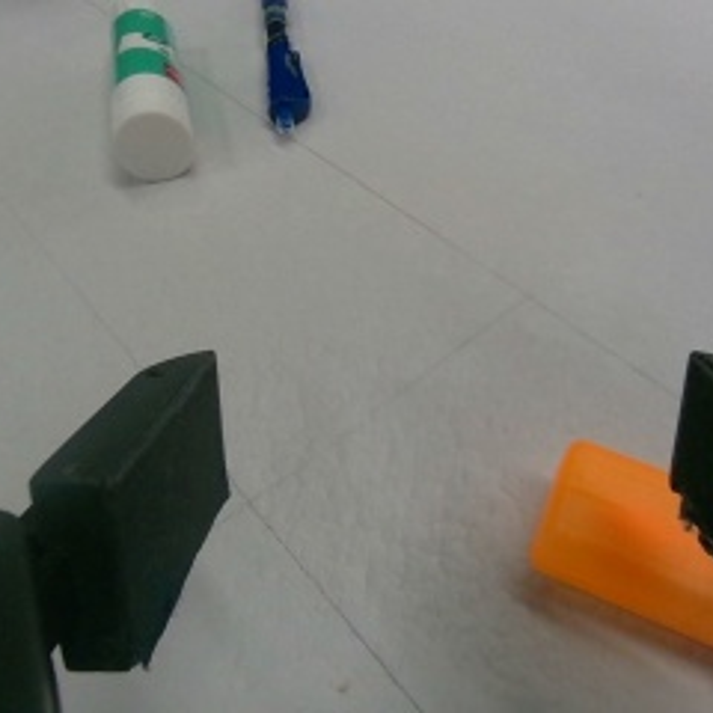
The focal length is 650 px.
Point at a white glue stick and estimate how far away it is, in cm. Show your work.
Pixel: (152, 144)
Opposite edges: (115, 94), (183, 85)
Size in pixels = sqrt((183 - 115)^2 + (94 - 85)^2) = 69 px
Actual size ≈ 2.2 cm
Distance from the camera = focal length * actual size / size in pixels = 650 * 2.2 / 69 = 20.7 cm
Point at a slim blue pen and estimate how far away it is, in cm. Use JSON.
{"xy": [283, 72], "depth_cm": 24.3}
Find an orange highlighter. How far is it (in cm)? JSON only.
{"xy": [616, 548], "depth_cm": 11.5}
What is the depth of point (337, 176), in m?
0.218
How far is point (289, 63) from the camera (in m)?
0.248
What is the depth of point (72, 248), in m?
0.198
